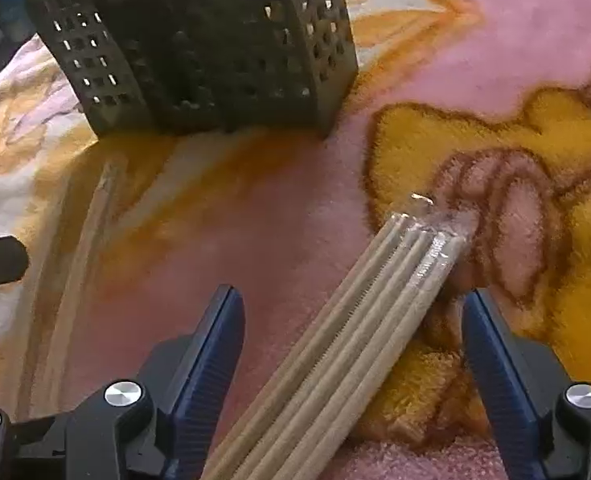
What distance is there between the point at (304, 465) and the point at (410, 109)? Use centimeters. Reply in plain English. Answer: The point at (410, 109) lies at a distance from the point at (304, 465) of about 17.2 centimeters.
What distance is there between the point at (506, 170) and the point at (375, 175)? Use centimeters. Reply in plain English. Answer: The point at (375, 175) lies at a distance from the point at (506, 170) of about 5.7 centimeters.
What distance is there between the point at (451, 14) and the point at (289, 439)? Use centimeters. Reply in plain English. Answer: The point at (289, 439) lies at a distance from the point at (451, 14) of about 27.3 centimeters.
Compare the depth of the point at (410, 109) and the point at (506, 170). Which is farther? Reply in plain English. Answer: As for the point at (410, 109) and the point at (506, 170), the farther away is the point at (410, 109).
